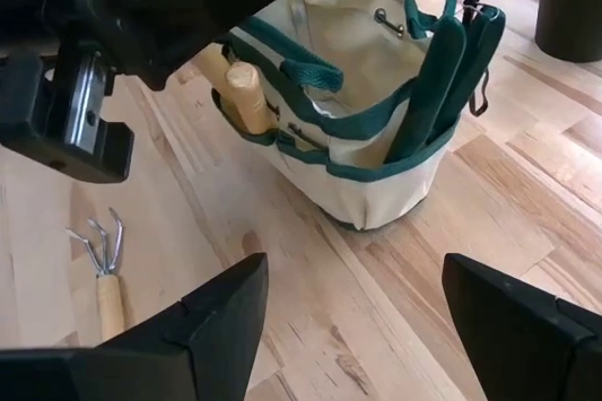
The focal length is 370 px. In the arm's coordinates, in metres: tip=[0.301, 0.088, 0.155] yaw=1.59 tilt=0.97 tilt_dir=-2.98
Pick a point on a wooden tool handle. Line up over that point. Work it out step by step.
Wooden tool handle: pixel (211, 62)
Spot straight below the gripper: (394, 369)
Gap right in the image ≈ -0.078 m
Gap up in the image ≈ 0.133 m
Image right, in the arm's axes = (cos(yaw), sin(yaw)) = (cos(1.59), sin(1.59)) = (-0.019, 1.000)
Image up, in the arm's axes = (-sin(yaw), cos(yaw)) = (-1.000, -0.019)
Move = gap right × image right + gap up × image up = -0.078 × (-0.019, 1.000) + 0.133 × (-1.000, -0.019) = (-0.132, -0.081) m
New position = tip + move = (0.301, 0.088) + (-0.132, -0.081) = (0.169, 0.007) m
Distance to move = √((-0.132)² + (-0.081)²) = 0.155 m
Already lined up (within 0.02 m)? 0.155 ≥ 0.02, so no
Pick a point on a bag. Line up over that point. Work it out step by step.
Bag: pixel (367, 173)
Spot straight below the gripper: (394, 369)
Gap right in the image ≈ -0.001 m
Gap up in the image ≈ 0.091 m
Image right, in the arm's axes = (cos(yaw), sin(yaw)) = (cos(1.59), sin(1.59)) = (-0.019, 1.000)
Image up, in the arm's axes = (-sin(yaw), cos(yaw)) = (-1.000, -0.019)
Move = gap right × image right + gap up × image up = -0.001 × (-0.019, 1.000) + 0.091 × (-1.000, -0.019) = (-0.091, -0.003) m
New position = tip + move = (0.301, 0.088) + (-0.091, -0.003) = (0.210, 0.085) m
Distance to move = √((-0.091)² + (-0.003)²) = 0.091 m
Already lined up (within 0.02 m)? 0.091 ≥ 0.02, so no
